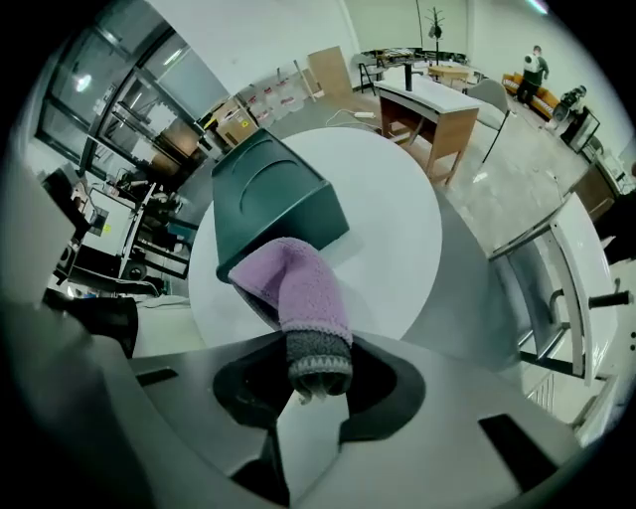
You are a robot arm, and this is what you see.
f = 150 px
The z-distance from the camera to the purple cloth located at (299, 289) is 9 cm.
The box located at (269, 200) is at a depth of 15 cm.
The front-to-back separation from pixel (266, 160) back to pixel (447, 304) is 43 cm.
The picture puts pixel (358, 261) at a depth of 17 cm.
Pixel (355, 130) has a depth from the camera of 24 cm.
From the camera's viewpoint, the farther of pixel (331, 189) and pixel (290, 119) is pixel (290, 119).
